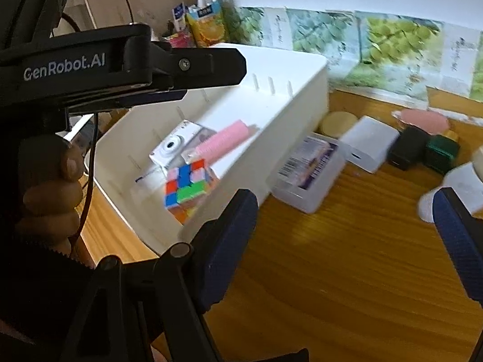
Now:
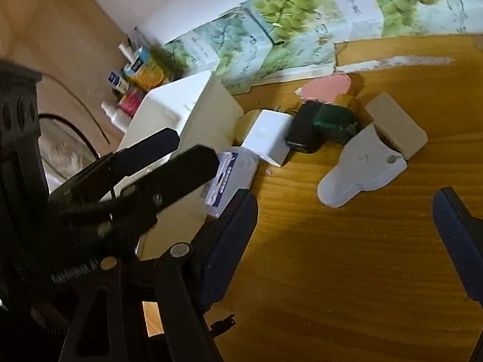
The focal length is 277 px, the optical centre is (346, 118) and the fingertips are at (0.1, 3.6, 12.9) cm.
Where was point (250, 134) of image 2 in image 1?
[351, 133]
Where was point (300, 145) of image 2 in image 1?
[407, 160]
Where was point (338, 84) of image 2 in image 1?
[438, 121]
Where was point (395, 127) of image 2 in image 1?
out of view
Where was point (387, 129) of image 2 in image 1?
out of view
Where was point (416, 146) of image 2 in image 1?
out of view
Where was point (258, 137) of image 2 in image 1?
[365, 139]
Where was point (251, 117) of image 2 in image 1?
[345, 117]
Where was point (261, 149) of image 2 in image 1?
[369, 151]
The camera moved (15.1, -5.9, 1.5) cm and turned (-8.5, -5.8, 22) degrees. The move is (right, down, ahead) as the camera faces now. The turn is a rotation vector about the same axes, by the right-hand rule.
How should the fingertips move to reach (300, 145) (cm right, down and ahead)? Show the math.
Same point in image 1: (407, 160)
Lens distortion: small
Without the rotation = (407, 160) rotated by (8.5, 5.8, -22) degrees = (440, 88)
Shift in x = 440 - 300 = 140 px
Pixels from centre = 440 - 346 = 94 px
Depth = (focal length × move right - pixels from centre × move ahead) / shift = (277 × 15.1 - 94 × 1.5) / 140 = (4182.7 - 141) / 140 = 4041.7 / 140 = 28.9 cm
Right of the camera = (x - centre x) × depth / focal length = (300 - 346) × 28.9 / 277 = -4.8 cm
Down from the camera = (y - centre y) × depth / focal length = (145 - 118) × 28.9 / 277 = 2.8 cm
Offset = (right, down, depth) - fingertips = (-4.8, 2.8, 28.9) - (0.1, 3.6, 12.9) = (-4.9, -0.8, 16.0) cm
Would the fingertips close on that exact spot? no
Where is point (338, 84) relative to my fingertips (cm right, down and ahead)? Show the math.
Same point in image 1: (438, 121)
Lens distortion: small
Without the rotation = (438, 121) rotated by (8.5, 5.8, -22) degrees = (458, 37)
Shift in x = 458 - 338 = 120 px
Pixels from centre = 458 - 346 = 112 px
Depth = (focal length × move right - pixels from centre × move ahead) / shift = (277 × 15.1 - 112 × 1.5) / 120 = (4182.7 - 168) / 120 = 4014.7 / 120 = 33.5 cm
Right of the camera = (x - centre x) × depth / focal length = (338 - 346) × 33.5 / 277 = -1.0 cm
Down from the camera = (y - centre y) × depth / focal length = (84 - 118) × 33.5 / 277 = -4.1 cm
Offset = (right, down, depth) - fingertips = (-1.0, -4.1, 33.5) - (0.1, 3.6, 12.9) = (-1.1, -7.7, 20.6) cm
Would the fingertips close on that exact spot? no
